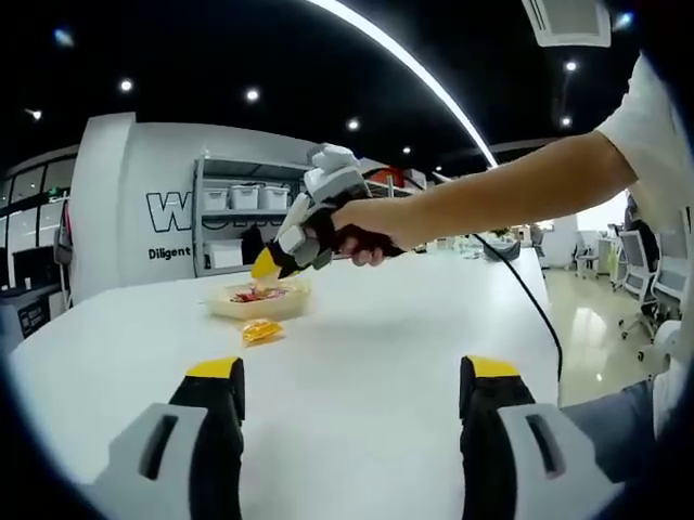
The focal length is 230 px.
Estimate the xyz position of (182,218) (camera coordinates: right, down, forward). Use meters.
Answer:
(-1.910, -0.475, 2.040)

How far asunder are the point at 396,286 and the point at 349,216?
0.325 metres

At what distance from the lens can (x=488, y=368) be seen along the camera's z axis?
0.086 metres

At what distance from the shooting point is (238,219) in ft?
8.039

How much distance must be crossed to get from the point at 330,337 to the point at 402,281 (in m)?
0.383

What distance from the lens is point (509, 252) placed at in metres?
0.788

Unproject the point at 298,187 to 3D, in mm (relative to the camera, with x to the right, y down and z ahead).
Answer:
(-770, -1044, 3132)

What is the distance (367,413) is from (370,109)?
3.753 meters

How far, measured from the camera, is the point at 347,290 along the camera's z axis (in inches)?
20.91

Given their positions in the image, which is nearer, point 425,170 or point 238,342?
point 238,342

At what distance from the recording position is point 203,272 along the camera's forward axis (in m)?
1.813

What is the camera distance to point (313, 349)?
232 mm

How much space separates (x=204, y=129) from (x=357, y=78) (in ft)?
6.761

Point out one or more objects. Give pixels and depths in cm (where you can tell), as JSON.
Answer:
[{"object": "table", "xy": [358, 348], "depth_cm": 23.1}, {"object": "tray", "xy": [257, 300]}]

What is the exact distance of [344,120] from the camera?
320.4 centimetres

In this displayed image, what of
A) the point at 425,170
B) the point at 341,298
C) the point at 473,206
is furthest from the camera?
the point at 425,170

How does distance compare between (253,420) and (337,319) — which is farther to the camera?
(337,319)

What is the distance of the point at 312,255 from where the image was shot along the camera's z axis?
0.905ft
